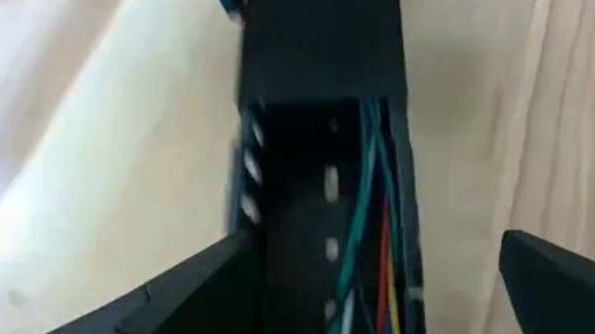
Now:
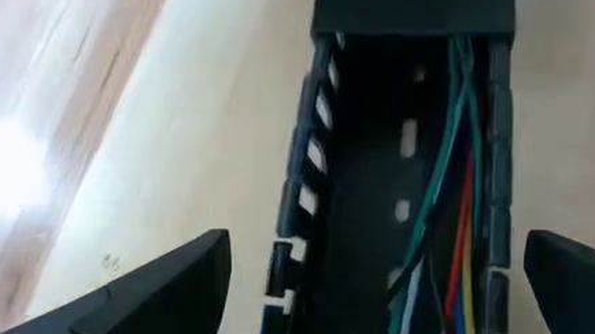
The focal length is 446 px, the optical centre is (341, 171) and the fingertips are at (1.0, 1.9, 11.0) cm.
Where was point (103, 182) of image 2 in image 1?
[22, 210]
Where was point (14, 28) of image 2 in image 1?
out of view
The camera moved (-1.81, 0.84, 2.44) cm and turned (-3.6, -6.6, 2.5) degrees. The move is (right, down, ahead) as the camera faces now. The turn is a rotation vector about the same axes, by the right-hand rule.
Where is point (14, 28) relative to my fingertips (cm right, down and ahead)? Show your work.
In image 1: out of view, so can't triangulate
Estimated depth ≈ 23.6 cm
Right of the camera ≈ -17.6 cm
Down from the camera ≈ -7.7 cm
From the fingertips = (right, down, depth) − fingertips = (-17.6, -7.7, 23.6) − (1.0, 1.9, 11.0) = (-18.6, -9.6, 12.6) cm
Between the fingers? no
